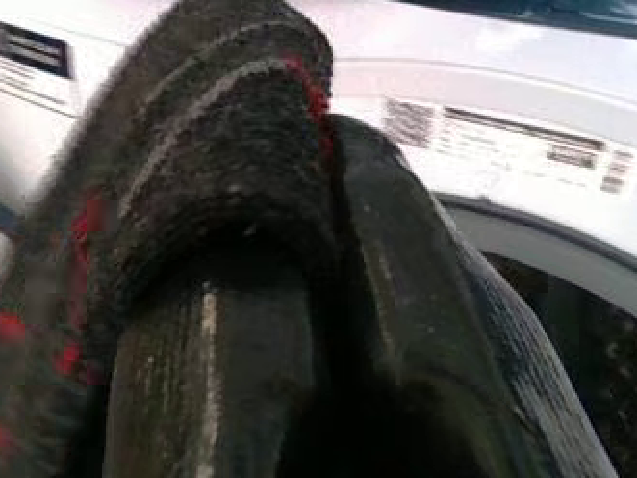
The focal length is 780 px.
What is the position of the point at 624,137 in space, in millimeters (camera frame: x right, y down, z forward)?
(107, -37, 290)

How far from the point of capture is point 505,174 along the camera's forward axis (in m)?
0.324

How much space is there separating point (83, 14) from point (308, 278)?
0.309 meters

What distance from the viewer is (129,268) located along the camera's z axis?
0.059 meters

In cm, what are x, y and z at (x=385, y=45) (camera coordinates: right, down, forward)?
(2.5, -7.3, 29.6)

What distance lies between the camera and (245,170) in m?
0.061

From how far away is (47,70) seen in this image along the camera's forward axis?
1.187ft

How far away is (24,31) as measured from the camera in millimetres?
354

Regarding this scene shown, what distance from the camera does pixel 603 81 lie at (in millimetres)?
277

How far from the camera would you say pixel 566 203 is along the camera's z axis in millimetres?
324

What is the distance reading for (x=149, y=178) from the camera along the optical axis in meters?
0.063

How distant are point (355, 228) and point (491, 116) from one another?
25.1 centimetres

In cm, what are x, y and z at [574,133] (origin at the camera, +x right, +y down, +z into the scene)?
(9.2, -3.9, 29.8)

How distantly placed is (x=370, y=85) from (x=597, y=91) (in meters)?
0.082

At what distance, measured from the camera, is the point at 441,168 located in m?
0.333
